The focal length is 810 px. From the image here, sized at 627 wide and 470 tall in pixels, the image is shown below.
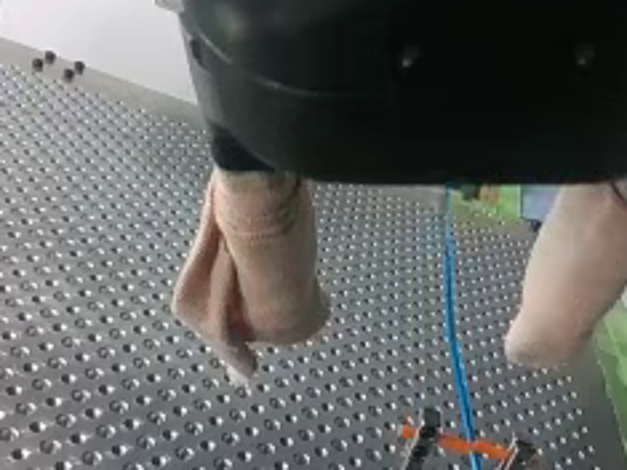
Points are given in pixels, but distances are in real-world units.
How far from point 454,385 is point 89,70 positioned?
0.519m

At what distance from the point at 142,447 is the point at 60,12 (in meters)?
0.963

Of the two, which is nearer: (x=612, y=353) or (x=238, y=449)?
(x=238, y=449)

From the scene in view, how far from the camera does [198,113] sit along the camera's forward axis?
843mm

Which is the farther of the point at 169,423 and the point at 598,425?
the point at 598,425

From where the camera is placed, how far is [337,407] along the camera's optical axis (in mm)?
484

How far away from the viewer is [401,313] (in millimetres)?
606

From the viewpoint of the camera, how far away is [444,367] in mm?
559

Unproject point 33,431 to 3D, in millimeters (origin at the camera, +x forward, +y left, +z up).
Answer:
(406, 136, -96)

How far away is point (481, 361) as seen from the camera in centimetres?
58.0

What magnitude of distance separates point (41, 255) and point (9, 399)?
0.139 metres

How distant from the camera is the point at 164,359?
1.578ft

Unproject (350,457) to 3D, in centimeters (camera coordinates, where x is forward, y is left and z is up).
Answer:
(44.8, -2.1, -12.4)

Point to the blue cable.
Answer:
(452, 316)

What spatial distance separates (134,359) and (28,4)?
0.907 metres

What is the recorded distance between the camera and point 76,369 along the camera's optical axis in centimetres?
44.7

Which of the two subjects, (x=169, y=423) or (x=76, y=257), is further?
(x=76, y=257)

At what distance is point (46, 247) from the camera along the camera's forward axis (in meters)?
0.547
